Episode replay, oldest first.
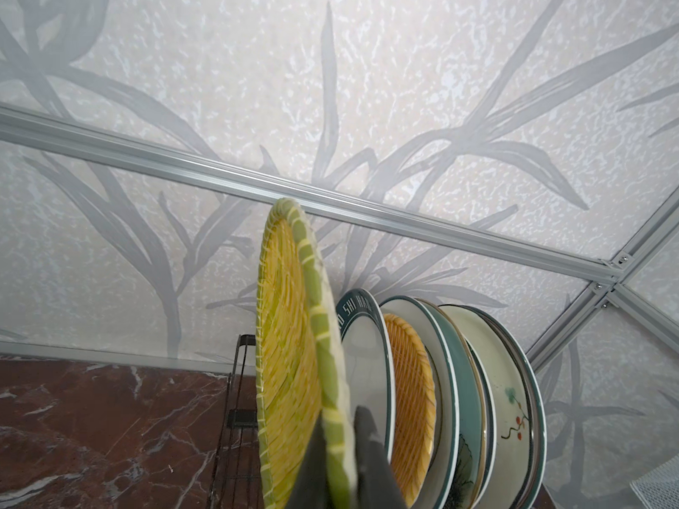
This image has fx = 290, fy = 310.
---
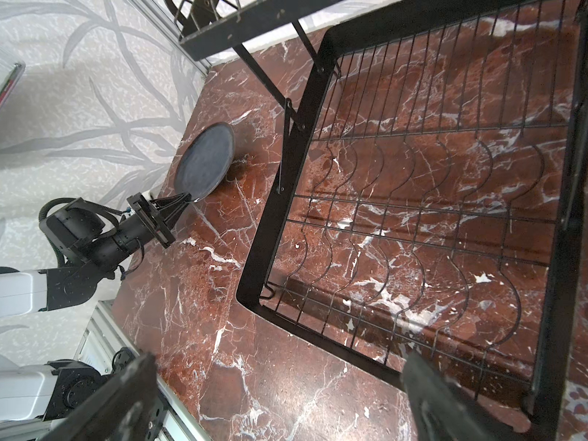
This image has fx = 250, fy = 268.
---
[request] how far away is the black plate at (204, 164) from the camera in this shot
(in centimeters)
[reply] 53.6 cm
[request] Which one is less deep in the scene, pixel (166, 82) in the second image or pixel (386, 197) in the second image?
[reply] pixel (386, 197) in the second image
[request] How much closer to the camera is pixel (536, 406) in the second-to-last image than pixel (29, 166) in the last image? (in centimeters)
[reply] 28.1 cm
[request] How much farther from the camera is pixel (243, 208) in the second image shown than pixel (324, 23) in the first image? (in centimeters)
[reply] 13.5 cm
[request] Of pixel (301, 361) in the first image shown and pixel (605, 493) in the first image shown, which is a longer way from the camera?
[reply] pixel (605, 493) in the first image shown
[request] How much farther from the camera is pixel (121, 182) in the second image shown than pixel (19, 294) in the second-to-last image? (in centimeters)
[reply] 17.9 cm
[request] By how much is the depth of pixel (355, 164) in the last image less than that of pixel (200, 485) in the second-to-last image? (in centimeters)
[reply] 5.9 cm
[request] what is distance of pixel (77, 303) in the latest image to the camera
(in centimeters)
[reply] 37.1 cm
